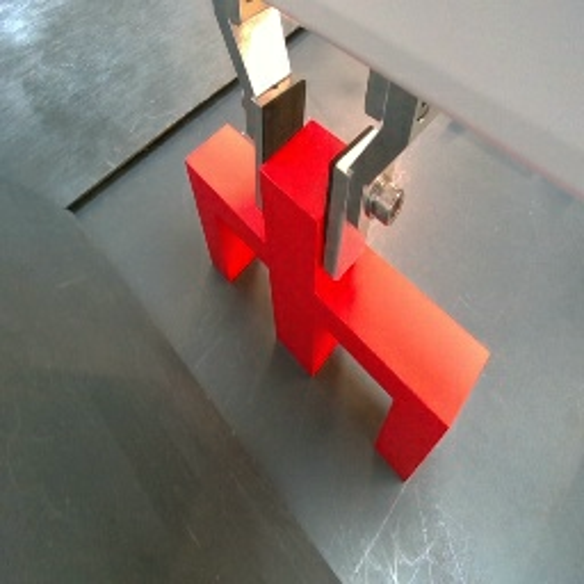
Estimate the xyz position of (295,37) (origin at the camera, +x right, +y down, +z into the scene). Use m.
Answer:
(0.010, -0.193, 0.355)

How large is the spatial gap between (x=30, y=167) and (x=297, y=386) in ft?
0.721

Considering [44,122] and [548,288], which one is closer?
[548,288]

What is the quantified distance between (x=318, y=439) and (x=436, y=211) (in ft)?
0.493

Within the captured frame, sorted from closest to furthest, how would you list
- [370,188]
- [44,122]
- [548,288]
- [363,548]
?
[370,188] < [363,548] < [548,288] < [44,122]

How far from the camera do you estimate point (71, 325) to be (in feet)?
0.567

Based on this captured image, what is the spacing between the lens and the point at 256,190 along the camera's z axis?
0.179 metres

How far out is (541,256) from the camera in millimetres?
233

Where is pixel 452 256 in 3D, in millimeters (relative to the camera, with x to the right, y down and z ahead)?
(111, -19, 236)

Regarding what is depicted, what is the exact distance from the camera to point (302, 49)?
34.7 centimetres

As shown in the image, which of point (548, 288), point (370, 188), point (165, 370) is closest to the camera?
point (370, 188)

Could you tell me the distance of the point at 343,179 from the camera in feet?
0.385

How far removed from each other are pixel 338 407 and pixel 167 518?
0.328 feet

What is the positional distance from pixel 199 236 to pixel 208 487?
14.0 cm

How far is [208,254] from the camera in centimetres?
24.6

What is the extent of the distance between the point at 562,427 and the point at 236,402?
17.4 cm

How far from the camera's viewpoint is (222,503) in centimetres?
14.9

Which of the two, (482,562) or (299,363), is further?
(299,363)

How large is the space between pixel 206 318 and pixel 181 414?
61 millimetres

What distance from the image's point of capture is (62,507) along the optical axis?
4.39 inches

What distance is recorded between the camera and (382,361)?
0.137 metres

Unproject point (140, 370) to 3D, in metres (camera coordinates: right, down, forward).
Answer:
(-0.072, 0.029, 0.178)

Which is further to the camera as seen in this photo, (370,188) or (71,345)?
(71,345)
